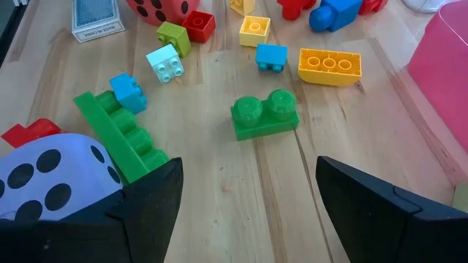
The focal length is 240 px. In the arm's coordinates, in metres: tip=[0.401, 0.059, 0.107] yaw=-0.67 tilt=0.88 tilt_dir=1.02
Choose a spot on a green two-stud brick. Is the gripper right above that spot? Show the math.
Green two-stud brick: pixel (264, 115)
Going straight down, the gripper lands at: (263, 216)
Error right in the image ≈ 0.006 m
Error up in the image ≈ 0.086 m
Image right, in the arm's axes = (cos(yaw), sin(yaw)) = (cos(-0.67), sin(-0.67)) = (0.784, -0.621)
Image up, in the arm's axes = (-sin(yaw), cos(yaw)) = (0.621, 0.784)
Move = error right × image right + error up × image up = 0.006 × (0.784, -0.621) + 0.086 × (0.621, 0.784) = (0.058, 0.064) m
Goal = tip + move = (0.401, 0.059) + (0.058, 0.064) = (0.459, 0.123) m
Length of the move = √(0.058² + 0.064²) = 0.086 m
Lined up (within 0.02 m)? 0.086 ≥ 0.02, so no
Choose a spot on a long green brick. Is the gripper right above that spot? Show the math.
Long green brick: pixel (121, 135)
Going straight down, the gripper lands at: (263, 216)
Error right in the image ≈ -0.127 m
Error up in the image ≈ 0.067 m
Image right, in the arm's axes = (cos(yaw), sin(yaw)) = (cos(-0.67), sin(-0.67)) = (0.784, -0.621)
Image up, in the arm's axes = (-sin(yaw), cos(yaw)) = (0.621, 0.784)
Move = error right × image right + error up × image up = -0.127 × (0.784, -0.621) + 0.067 × (0.621, 0.784) = (-0.058, 0.131) m
Goal = tip + move = (0.401, 0.059) + (-0.058, 0.131) = (0.343, 0.190) m
Length of the move = √((-0.058)² + 0.131²) = 0.143 m
Lined up (within 0.02 m)? 0.143 ≥ 0.02, so no
